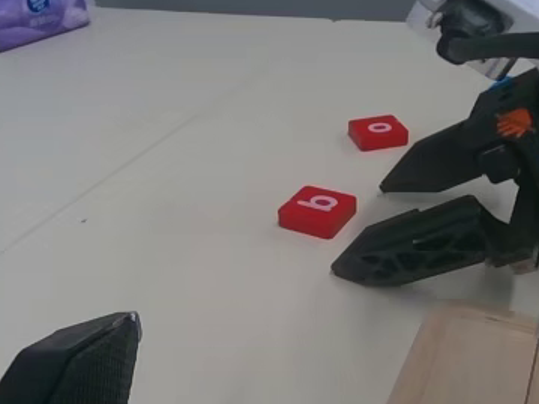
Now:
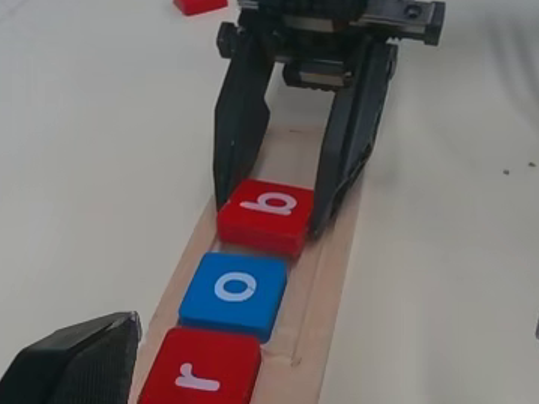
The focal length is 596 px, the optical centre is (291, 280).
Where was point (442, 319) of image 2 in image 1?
out of view
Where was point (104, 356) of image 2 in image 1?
on the gripper
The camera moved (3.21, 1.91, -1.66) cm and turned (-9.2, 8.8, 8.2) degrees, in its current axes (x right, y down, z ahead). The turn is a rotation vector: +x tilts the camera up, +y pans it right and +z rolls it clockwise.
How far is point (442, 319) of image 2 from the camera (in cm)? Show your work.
In image 1: out of view, so can't triangulate
Depth by eye ≈ 21.4 cm
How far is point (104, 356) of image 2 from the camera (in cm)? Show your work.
In image 1: it moves with the camera, so can't triangulate
Depth by eye ≈ 8.7 cm
